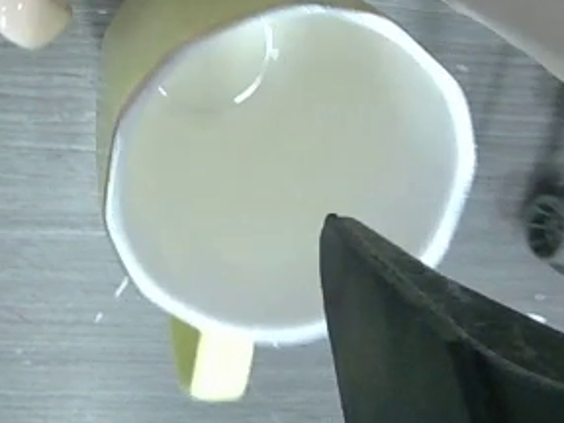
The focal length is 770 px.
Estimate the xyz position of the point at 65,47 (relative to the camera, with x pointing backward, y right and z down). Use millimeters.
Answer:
(-251, -74, -56)

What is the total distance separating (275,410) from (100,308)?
0.097 metres

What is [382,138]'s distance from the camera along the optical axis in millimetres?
202

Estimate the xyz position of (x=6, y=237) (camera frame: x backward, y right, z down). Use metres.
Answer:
(-0.280, -0.104, 0.010)

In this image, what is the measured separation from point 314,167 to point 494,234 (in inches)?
5.42

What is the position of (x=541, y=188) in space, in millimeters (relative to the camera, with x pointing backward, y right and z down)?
(-331, 104, -10)

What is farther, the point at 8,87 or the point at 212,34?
the point at 8,87

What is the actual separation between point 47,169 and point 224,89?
2.78 inches

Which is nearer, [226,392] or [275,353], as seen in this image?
[226,392]

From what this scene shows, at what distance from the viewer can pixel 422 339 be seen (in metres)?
0.100

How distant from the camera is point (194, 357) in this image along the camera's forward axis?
8.06 inches

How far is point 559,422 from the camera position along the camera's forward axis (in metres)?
0.069

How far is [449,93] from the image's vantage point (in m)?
0.169

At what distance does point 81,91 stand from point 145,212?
0.097 meters

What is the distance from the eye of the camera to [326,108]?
22.9 centimetres

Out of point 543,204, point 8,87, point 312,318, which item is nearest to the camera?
point 312,318

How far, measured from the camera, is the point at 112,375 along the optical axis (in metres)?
0.323

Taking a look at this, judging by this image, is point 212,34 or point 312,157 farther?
point 312,157

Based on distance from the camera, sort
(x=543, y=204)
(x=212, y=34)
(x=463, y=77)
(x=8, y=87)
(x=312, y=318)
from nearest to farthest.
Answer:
(x=212, y=34), (x=312, y=318), (x=8, y=87), (x=463, y=77), (x=543, y=204)

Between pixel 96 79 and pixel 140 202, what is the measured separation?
0.323 ft

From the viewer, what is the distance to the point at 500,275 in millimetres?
349

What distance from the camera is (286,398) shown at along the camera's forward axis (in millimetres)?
353

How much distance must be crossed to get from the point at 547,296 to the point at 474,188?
7.1 centimetres
